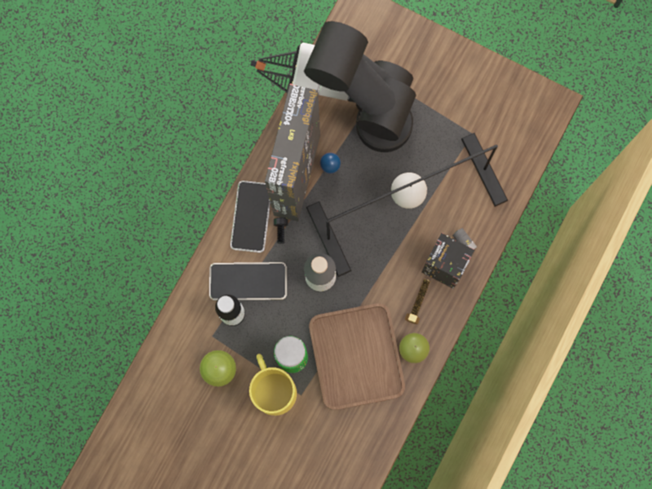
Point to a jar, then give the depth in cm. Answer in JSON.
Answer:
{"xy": [291, 354], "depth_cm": 211.6}

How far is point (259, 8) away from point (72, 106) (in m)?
0.610

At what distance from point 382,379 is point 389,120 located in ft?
1.698

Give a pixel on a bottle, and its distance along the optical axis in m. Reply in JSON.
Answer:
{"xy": [319, 272], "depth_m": 2.133}

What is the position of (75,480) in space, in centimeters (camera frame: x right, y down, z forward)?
(-49.7, 46.8, 220.8)

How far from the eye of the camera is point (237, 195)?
2307mm

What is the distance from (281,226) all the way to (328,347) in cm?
26.5

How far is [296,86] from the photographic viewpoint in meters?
2.055

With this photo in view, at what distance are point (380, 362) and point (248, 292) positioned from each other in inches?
11.91

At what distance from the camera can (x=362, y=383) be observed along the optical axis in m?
2.235

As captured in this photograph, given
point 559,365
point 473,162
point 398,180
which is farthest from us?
point 473,162

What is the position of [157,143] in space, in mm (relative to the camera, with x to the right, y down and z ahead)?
(-480, -287, 3172)

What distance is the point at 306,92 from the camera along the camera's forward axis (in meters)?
2.052

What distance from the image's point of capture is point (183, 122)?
10.443ft

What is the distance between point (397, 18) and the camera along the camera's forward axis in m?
2.386

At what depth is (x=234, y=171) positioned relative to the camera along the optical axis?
10.348ft

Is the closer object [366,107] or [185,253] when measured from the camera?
[366,107]

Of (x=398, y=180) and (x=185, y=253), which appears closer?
(x=398, y=180)

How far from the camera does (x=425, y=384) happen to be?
2237 millimetres
